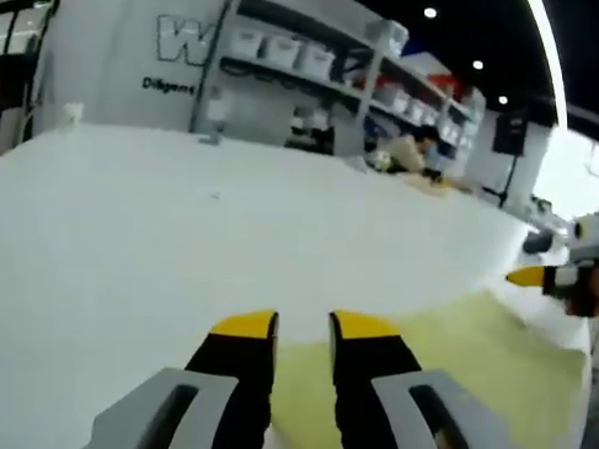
How much farther away does the spot at (317,22) sit than the spot at (212,180)? Tell me briefly. Just about 137.7 cm.
How far does the camera sit from the spot at (191,38)? Tell me briefly. Somewhere near 184.6 cm.
How much depth separates the spot at (346,338) from the spot at (279,193)? Tell me briefly. Something like 43.0 cm.
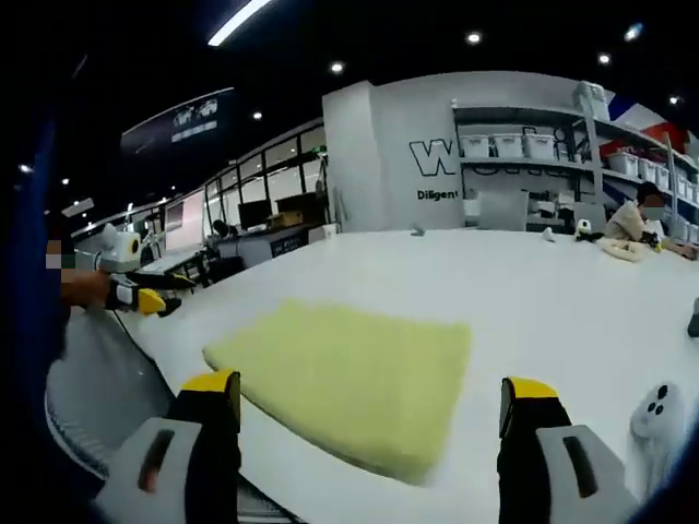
How much farther away does the spot at (498,122) sit than the spot at (394,235)? Tell me briefly. Just about 75.8 cm.
How far does the camera sit from the spot at (389,202)? Tell me briefly. Somewhere near 284.7 cm.
How much depth separates the spot at (272,381) from the spot at (500,130)? Tell me briefly. Something like 166.8 cm.
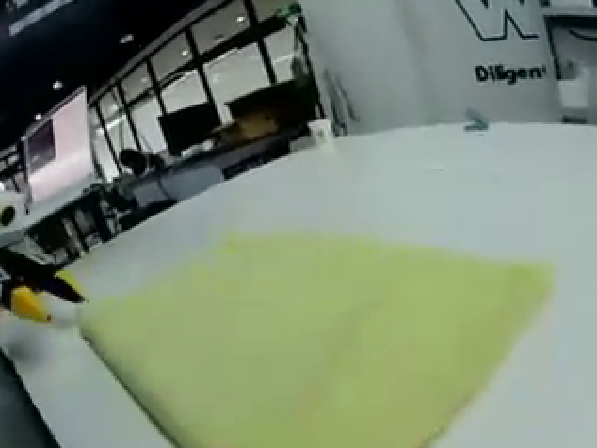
How much farther away does the spot at (151,381) sit than the spot at (379,373)? Tell me briefly. Just about 4.7 cm.
How far does the camera sit from the spot at (10,243)? Tell me briefly. Somewhere near 38.2 cm.
How much depth separates the spot at (371,435) from the spot at (484,351)? Tell me briefly. Something like 3.2 cm.
